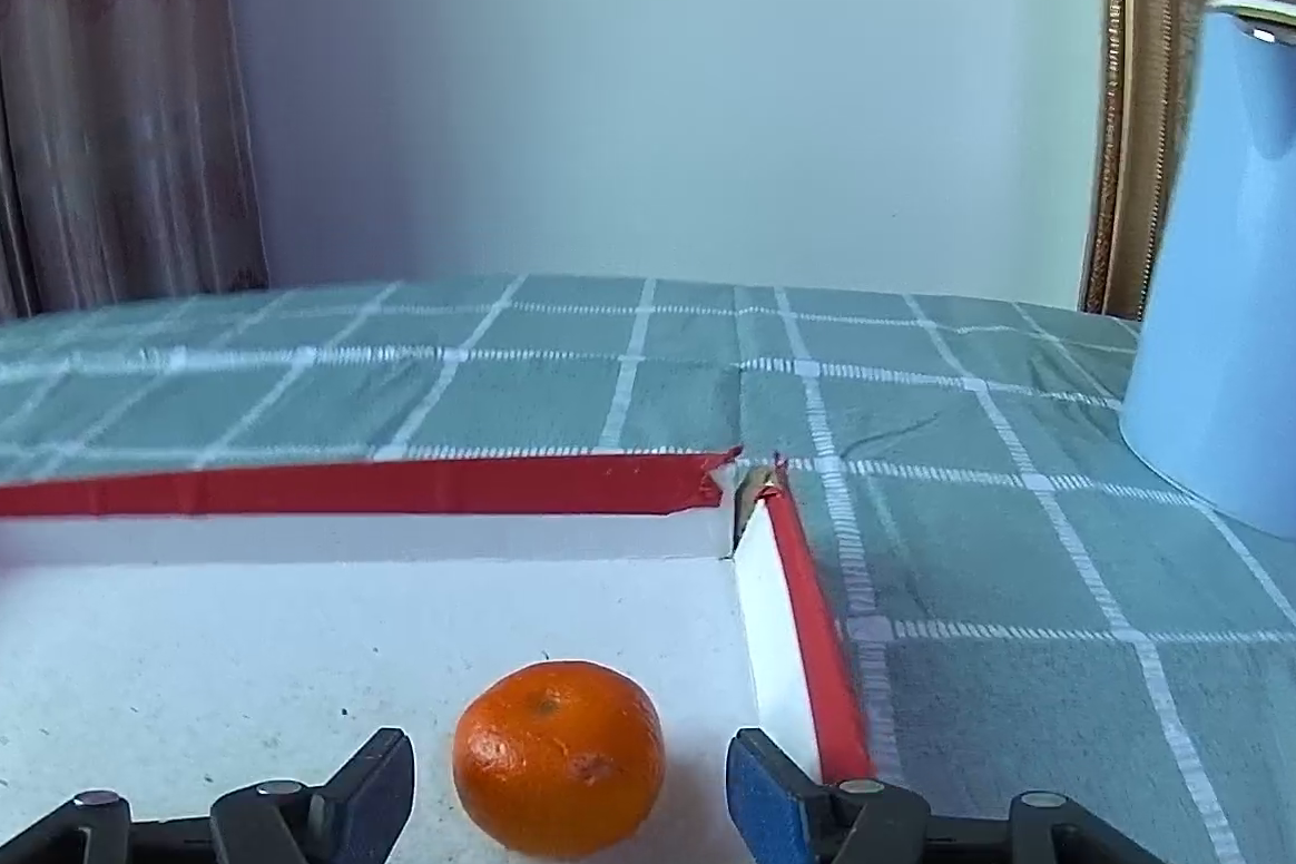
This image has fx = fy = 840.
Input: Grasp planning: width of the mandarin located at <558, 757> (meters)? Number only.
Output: 0.04
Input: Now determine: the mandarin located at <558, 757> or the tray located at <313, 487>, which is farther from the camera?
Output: tray
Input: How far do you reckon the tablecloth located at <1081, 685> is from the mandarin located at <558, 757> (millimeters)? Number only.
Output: 156
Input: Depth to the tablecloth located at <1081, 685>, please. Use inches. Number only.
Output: 8
